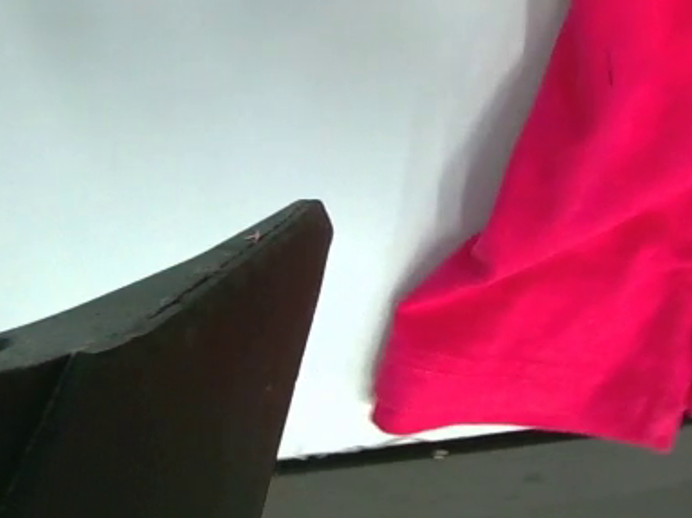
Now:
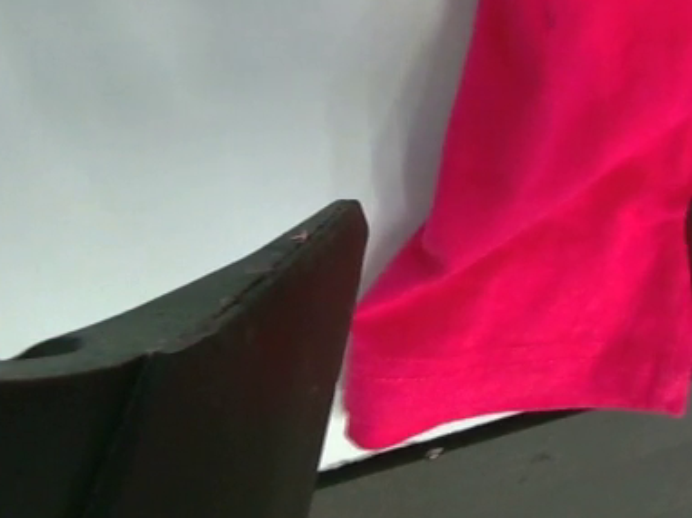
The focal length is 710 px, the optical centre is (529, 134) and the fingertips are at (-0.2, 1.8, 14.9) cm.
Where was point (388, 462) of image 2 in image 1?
[398, 456]
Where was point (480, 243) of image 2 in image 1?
[521, 259]
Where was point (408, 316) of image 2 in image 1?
[446, 314]
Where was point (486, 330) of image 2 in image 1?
[508, 342]
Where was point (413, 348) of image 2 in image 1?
[446, 345]
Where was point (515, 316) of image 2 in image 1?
[535, 333]
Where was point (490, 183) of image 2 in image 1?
[539, 207]
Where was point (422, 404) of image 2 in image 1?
[443, 401]
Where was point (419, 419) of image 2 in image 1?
[438, 414]
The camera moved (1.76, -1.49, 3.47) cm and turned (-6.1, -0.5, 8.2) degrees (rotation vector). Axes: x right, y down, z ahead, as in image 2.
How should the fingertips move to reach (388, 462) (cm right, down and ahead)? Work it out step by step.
Same point in image 1: (398, 456)
Lens distortion: small
Corrected for the turn = (398, 456) rotated by (6.1, 0.5, -8.2) degrees = (450, 383)
Parallax in y = 383 - 462 = -79 px
Pixels from centre = 383 - 134 = 249 px
Depth = (focal length * move down - pixels from centre * move ahead) / parallax = (710 * (-1.49) - 249 * 3.47) / (-79) = (-1057.9 - 864.03) / (-79) = -1921.93 / (-79) = 24.3 cm
Right of the camera = (x - centre x) * depth / focal length = (388 - 529) * 24.3 / 710 = -4.8 cm
Down from the camera = (y - centre y) * depth / focal length = (462 - 134) * 24.3 / 710 = 11.2 cm
From the fingertips = (right, down, depth) - fingertips = (-4.8, 11.2, 24.3) - (-0.2, 1.8, 14.9) = (-4.6, 9.4, 9.4) cm
Is that point where the fingertips would close? no
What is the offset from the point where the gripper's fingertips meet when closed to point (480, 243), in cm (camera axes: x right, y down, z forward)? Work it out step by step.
Same point in image 1: (521, 259)
Lens distortion: small
Corrected for the turn = (521, 259) rotated by (6.1, 0.5, -8.2) degrees = (540, 182)
Parallax in y = 182 - 243 = -61 px
Pixels from centre = 182 - 134 = 48 px
Depth = (focal length * move down - pixels from centre * move ahead) / parallax = (710 * (-1.49) - 48 * 3.47) / (-61) = (-1057.9 - 166.56) / (-61) = -1224.46 / (-61) = 20.1 cm
Right of the camera = (x - centre x) * depth / focal length = (480 - 529) * 20.1 / 710 = -1.4 cm
Down from the camera = (y - centre y) * depth / focal length = (243 - 134) * 20.1 / 710 = 3.1 cm
From the fingertips = (right, down, depth) - fingertips = (-1.4, 3.1, 20.1) - (-0.2, 1.8, 14.9) = (-1.2, 1.3, 5.2) cm
Is that point where the fingertips would close? no
